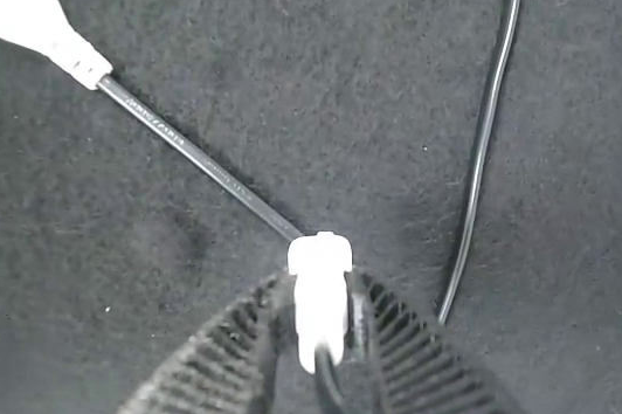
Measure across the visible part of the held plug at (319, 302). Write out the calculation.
Physical size ~ 1.2 cm
Edges: (295, 302), (346, 302)
Apparent size = 346 - 295 = 51 px
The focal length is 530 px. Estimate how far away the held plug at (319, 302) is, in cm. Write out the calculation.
Depth = focal length * physical size / apparent size = 530 * 1.2 / 51 = 12.5 cm
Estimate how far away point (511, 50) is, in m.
0.162
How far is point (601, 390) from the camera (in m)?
0.180
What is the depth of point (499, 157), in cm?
16.6
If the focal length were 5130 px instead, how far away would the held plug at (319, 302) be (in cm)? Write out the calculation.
Depth = focal length * physical size / apparent size = 5130 * 1.2 / 51 = 120.7 cm
